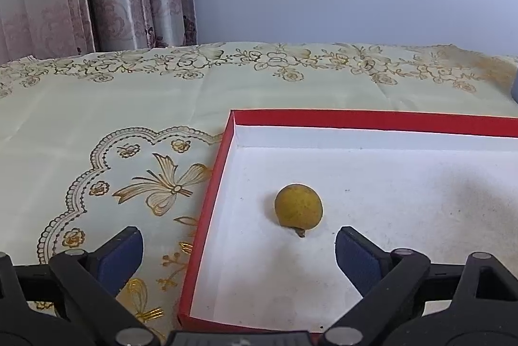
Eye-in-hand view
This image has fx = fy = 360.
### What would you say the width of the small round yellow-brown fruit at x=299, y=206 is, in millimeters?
About 33 millimeters.

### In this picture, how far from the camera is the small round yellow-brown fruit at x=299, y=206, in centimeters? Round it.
It's 21 centimeters away.

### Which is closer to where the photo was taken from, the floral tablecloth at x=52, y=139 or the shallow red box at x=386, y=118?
Closer: the shallow red box

